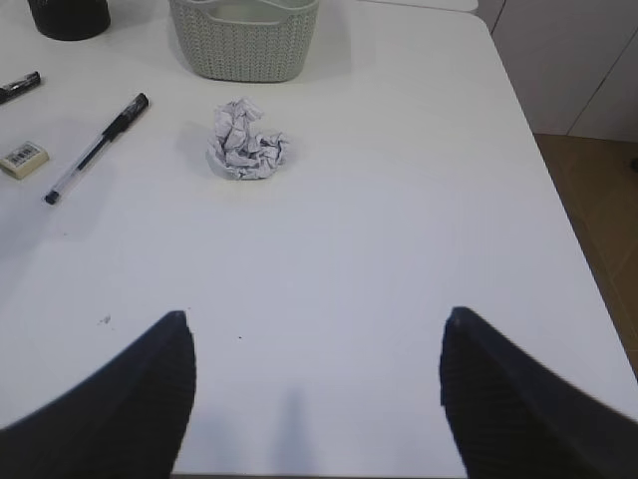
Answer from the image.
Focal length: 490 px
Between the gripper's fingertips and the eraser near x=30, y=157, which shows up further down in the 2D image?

In the 2D image, the gripper's fingertips appear further down.

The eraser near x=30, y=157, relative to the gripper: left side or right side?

The answer is left.

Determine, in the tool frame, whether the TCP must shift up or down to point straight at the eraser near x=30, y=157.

It's down.

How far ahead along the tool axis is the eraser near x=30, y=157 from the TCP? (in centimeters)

That'd be 31.1 cm.

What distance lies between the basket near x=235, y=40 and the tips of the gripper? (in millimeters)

420 mm from the fingertips.

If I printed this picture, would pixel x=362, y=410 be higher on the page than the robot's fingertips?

No.

